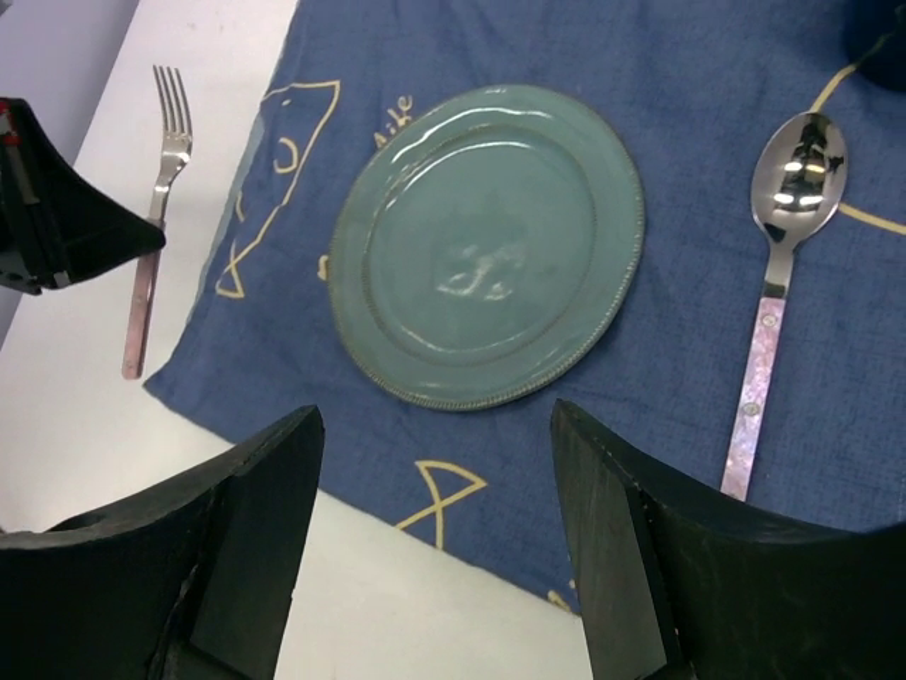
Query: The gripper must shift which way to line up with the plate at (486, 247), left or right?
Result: right
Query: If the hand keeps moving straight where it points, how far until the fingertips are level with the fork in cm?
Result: ~30.0 centimetres
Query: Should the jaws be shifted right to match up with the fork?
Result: no
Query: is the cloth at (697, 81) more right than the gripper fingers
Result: yes
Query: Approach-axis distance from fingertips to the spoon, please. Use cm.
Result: ~16.4 centimetres
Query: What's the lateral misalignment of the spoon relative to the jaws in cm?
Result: 18.0 centimetres right
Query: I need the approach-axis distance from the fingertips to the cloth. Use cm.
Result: ~24.3 centimetres
